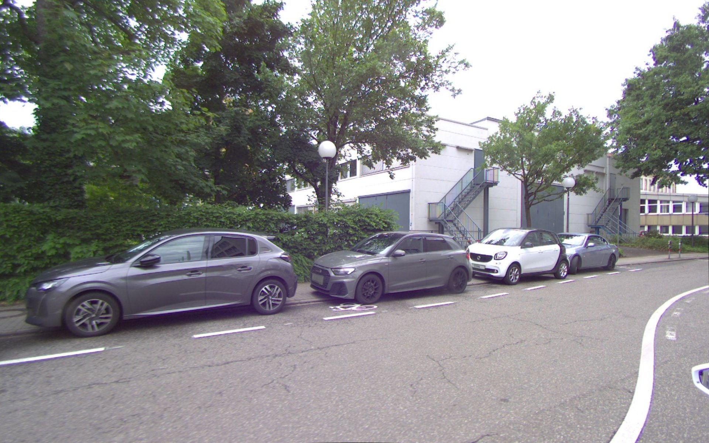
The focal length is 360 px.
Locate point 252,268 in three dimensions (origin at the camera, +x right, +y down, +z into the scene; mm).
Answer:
(-1790, 727, 6205)

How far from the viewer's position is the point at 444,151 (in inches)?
895

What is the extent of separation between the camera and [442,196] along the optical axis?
2266 cm

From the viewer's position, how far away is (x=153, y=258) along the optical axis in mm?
5423

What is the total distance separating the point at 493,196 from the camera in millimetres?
25485

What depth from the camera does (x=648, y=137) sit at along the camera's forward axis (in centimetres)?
2637

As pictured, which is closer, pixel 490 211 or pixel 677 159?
pixel 490 211

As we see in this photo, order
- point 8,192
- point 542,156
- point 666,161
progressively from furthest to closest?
point 666,161
point 542,156
point 8,192

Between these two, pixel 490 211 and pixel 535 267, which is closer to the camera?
pixel 535 267

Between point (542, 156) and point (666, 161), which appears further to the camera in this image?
point (666, 161)

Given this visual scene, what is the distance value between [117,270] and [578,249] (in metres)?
13.8

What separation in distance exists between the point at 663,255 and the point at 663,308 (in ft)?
56.3

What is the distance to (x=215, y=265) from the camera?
5.90 metres

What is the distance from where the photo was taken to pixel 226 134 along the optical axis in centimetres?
1023

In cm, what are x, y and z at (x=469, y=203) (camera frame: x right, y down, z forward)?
(736, -129, 2389)

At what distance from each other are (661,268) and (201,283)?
1606 centimetres

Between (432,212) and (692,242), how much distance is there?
70.5ft

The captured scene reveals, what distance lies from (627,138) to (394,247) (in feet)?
95.5

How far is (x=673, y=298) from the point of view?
787 centimetres

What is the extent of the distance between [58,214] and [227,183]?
4937mm

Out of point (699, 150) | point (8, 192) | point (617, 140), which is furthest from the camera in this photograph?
point (617, 140)

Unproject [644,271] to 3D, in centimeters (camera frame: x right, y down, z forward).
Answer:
(1003, 160, 1270)

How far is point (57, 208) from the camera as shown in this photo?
8864 mm
